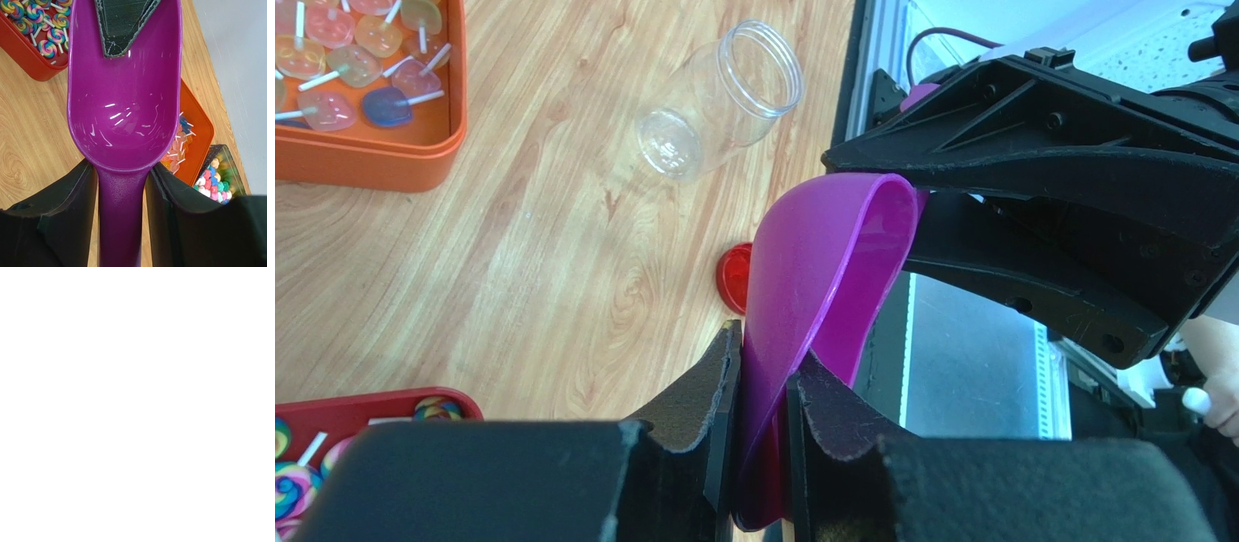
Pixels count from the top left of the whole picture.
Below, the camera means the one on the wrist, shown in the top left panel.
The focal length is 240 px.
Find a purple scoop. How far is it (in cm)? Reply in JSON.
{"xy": [124, 111], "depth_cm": 12.9}
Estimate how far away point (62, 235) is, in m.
0.069
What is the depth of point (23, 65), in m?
0.314
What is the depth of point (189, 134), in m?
0.515
